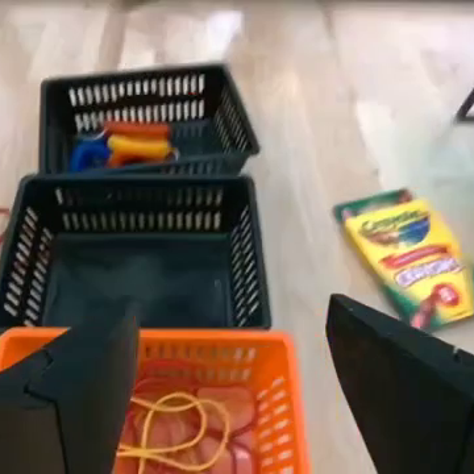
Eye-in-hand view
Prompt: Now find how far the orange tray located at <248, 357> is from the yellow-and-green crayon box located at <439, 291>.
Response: 6.1 in or so.

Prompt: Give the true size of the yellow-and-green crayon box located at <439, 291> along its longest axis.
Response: Estimated 4.4 in.

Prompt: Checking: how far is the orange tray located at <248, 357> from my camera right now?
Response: The depth is 9.1 in.

